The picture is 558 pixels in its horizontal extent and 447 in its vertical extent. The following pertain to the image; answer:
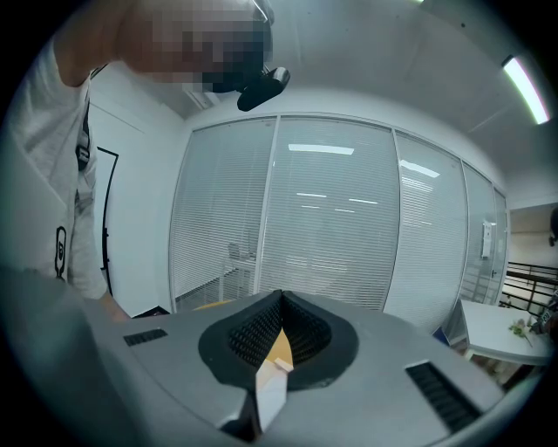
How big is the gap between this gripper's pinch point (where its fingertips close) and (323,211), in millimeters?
980

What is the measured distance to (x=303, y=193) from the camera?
1.05 meters

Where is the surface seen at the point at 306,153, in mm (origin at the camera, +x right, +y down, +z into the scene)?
(229, -614, 1076)

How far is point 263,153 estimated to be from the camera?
3.721ft

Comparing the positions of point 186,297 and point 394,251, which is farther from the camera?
point 186,297

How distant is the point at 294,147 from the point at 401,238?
124.3 cm

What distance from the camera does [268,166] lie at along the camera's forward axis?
1114mm

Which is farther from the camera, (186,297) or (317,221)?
(186,297)

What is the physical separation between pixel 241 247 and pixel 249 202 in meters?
0.39

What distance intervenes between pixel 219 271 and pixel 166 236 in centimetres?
84.0

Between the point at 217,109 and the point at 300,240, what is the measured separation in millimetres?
1906

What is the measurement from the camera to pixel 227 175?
1178mm

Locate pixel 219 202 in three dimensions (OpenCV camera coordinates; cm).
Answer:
(-57.9, -19.3, 116.7)

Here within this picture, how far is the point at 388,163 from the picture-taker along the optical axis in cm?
96.1

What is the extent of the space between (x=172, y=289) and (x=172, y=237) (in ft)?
2.14

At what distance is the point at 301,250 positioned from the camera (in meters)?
1.01

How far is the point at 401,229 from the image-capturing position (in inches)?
35.40

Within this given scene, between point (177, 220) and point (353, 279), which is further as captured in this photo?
point (177, 220)

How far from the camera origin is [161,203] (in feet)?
4.21

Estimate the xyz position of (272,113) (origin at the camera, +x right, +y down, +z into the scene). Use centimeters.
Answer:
(-8.6, -114.9, 114.6)

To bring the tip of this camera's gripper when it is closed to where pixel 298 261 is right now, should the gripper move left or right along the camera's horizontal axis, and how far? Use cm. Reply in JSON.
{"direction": "right", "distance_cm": 14.8}

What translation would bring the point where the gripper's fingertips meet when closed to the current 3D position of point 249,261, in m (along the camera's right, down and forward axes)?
(-0.256, 0.278, 0.972)

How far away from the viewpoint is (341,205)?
99.6 centimetres

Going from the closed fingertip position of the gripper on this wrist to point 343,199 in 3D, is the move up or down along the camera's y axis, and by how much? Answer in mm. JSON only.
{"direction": "up", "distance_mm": 240}

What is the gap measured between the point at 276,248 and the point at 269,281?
284 mm
